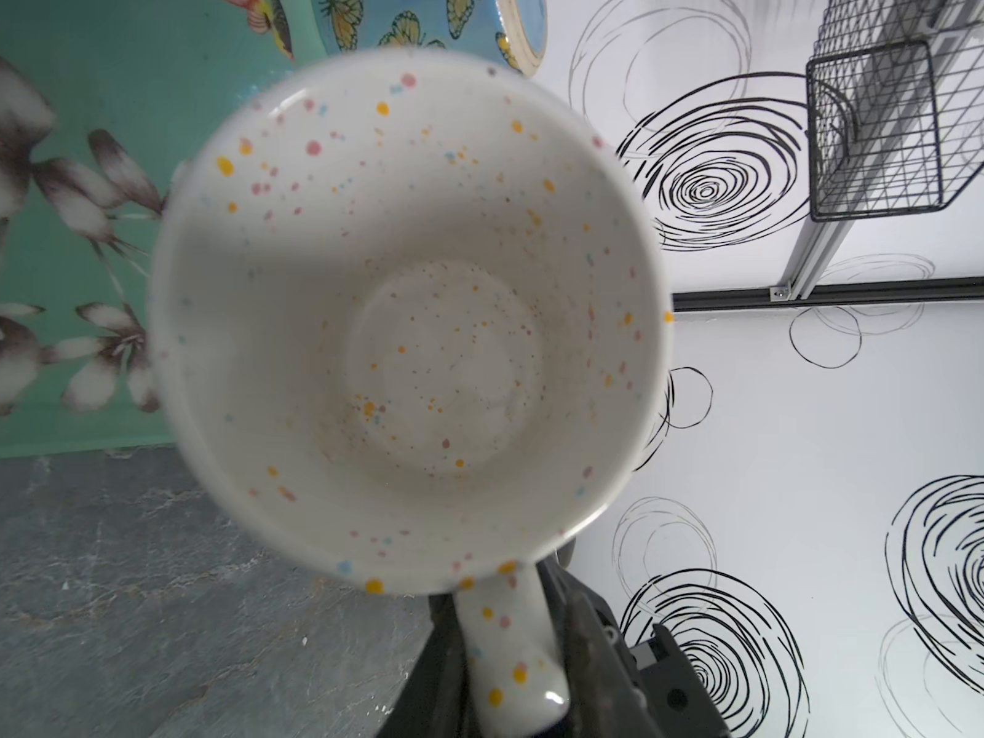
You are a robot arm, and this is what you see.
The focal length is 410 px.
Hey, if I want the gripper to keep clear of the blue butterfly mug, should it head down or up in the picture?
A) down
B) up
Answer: A
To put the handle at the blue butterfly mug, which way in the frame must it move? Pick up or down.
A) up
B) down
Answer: A
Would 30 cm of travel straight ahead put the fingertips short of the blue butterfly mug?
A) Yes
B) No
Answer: B
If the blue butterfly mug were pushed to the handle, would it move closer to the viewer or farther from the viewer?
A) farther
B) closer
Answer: B
